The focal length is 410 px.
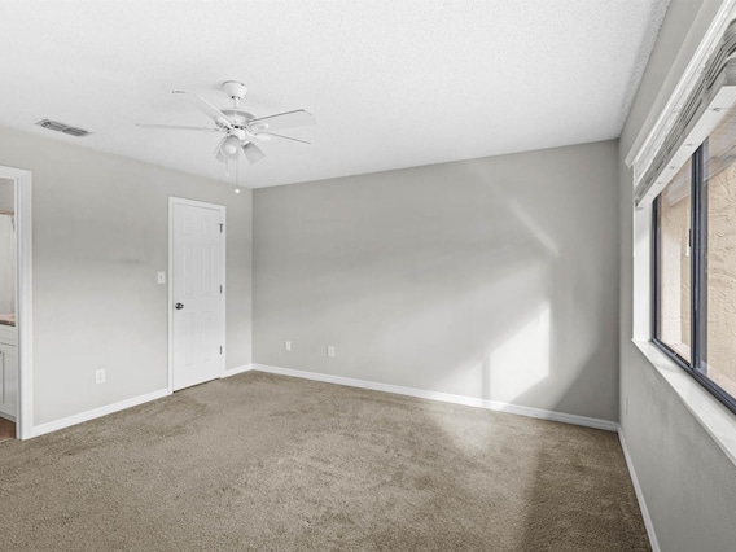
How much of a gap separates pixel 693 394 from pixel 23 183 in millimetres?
4422

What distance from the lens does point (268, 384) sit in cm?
470

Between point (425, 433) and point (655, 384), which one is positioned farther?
point (425, 433)

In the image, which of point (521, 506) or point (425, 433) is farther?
point (425, 433)

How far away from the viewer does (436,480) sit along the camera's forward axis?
2.58m

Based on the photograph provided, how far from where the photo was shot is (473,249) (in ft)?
12.9

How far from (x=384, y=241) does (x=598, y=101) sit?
237 centimetres

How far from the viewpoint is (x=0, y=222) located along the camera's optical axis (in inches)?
189

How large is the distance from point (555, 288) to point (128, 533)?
3453 millimetres

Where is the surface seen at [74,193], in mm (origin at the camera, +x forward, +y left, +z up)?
(3543, 2541, 713)

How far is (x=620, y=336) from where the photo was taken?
3.27 meters

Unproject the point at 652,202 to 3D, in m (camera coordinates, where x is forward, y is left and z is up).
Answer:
(2.54, -1.79, 0.46)

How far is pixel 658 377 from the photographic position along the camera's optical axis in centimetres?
187

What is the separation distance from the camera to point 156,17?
178 centimetres

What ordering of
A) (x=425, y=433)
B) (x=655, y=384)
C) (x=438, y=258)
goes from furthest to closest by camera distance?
1. (x=438, y=258)
2. (x=425, y=433)
3. (x=655, y=384)

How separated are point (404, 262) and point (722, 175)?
9.91ft

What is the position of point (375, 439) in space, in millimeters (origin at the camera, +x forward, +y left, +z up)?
(3195, -57, -1290)

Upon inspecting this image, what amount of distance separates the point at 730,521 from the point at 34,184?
445 cm

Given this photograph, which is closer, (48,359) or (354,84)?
(354,84)

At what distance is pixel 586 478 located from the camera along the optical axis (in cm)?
256

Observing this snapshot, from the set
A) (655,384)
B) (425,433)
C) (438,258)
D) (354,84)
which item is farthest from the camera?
(438,258)

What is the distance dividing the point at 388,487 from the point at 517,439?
1242 mm

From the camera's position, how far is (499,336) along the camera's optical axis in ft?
12.5
